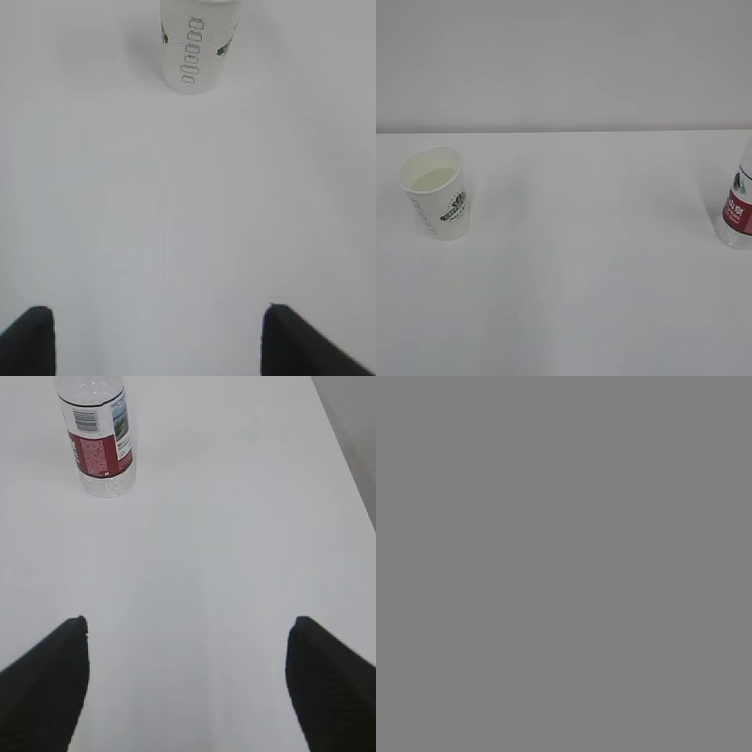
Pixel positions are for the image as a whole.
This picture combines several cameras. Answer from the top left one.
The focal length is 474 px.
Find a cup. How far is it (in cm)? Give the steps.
Position in the image: (198, 43)
Endpoints: (162, 47), (229, 47)
Size in pixels = 229 - 162 = 67 px
Physical size ≈ 6.0 cm
Distance = focal length * physical size / size in pixels = 474 * 6.0 / 67 = 42.4 cm
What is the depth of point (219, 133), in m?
0.45
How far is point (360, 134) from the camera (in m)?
0.46
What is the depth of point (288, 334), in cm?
10.3
